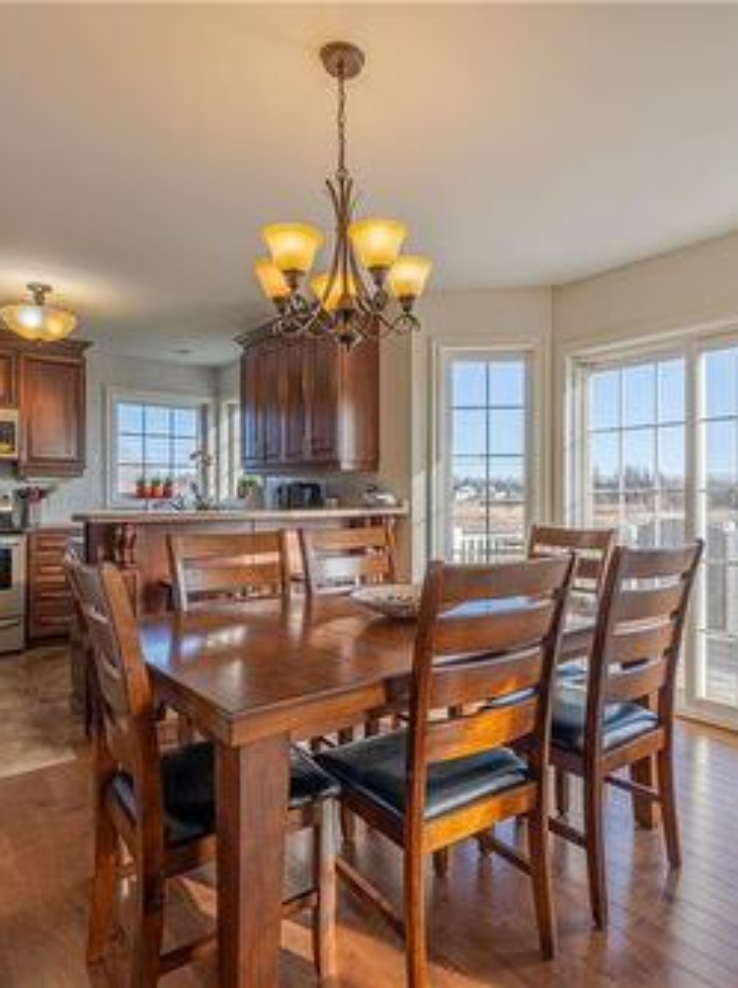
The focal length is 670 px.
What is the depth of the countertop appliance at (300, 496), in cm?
508.2
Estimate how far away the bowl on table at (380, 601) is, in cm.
213.0
